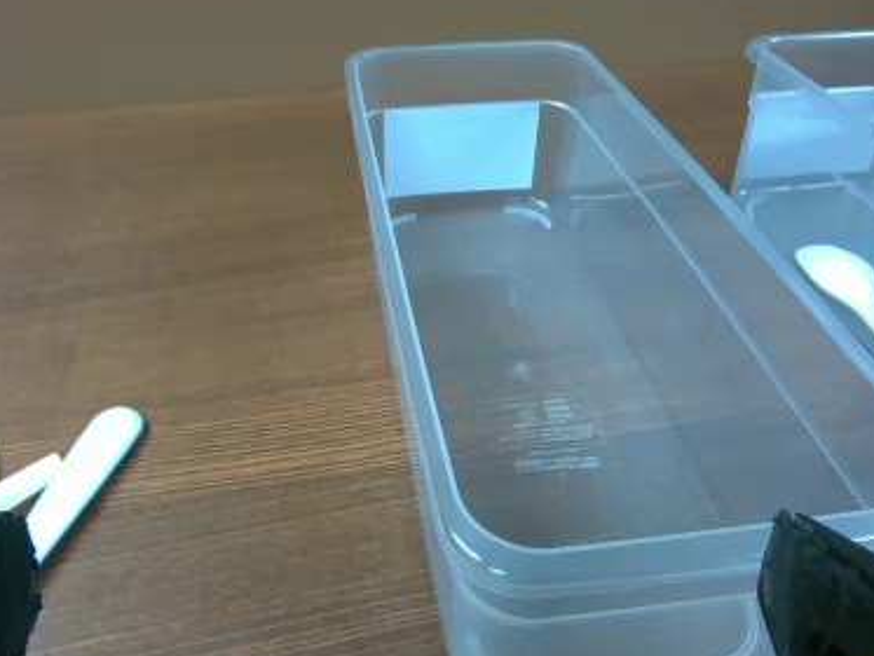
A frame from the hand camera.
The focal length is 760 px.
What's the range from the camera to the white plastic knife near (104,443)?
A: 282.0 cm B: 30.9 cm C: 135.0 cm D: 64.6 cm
B
